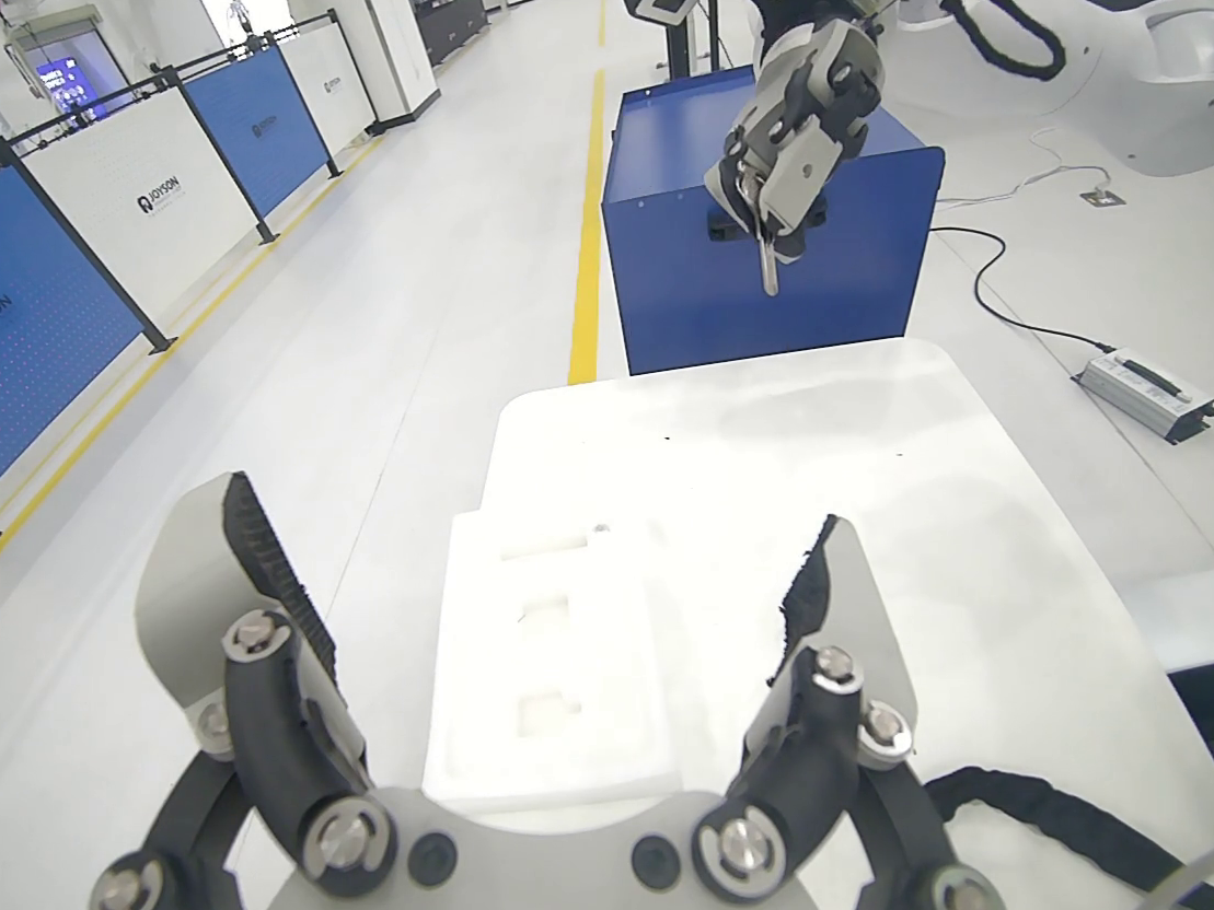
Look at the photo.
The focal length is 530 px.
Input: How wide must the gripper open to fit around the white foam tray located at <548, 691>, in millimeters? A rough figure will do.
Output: Roughly 194 millimetres
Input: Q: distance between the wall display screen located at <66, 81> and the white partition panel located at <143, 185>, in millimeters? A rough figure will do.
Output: Roughly 3633 millimetres
